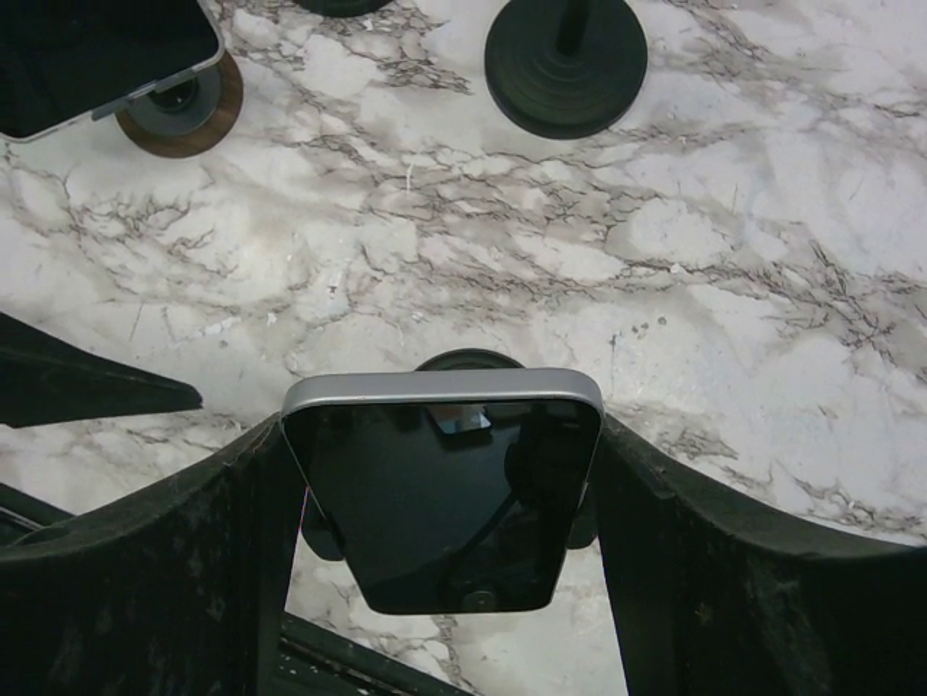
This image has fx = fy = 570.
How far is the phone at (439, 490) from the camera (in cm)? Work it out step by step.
True size ≈ 7.0 cm
Opposite edges: (309, 497), (587, 484)
Size in the image = sqrt((587 - 309)^2 + (497 - 484)^2) = 278 px
Depth = focal length * true size / size in the image = 570 * 7.0 / 278 = 14.4 cm
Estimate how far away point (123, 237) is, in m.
0.40
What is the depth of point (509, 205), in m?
0.39
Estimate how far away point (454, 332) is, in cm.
38.6
